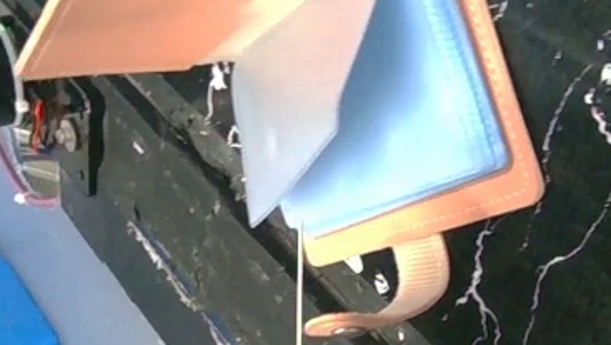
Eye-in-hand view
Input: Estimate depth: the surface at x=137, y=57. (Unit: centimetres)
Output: 23.3 centimetres
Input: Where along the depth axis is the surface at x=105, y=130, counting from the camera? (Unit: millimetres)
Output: 407 millimetres
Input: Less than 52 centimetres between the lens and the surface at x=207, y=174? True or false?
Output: True
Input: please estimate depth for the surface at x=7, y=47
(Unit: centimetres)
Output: 44.2 centimetres
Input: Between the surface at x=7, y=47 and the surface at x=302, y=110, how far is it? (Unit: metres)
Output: 0.298 metres
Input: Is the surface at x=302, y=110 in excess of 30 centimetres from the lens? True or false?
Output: False
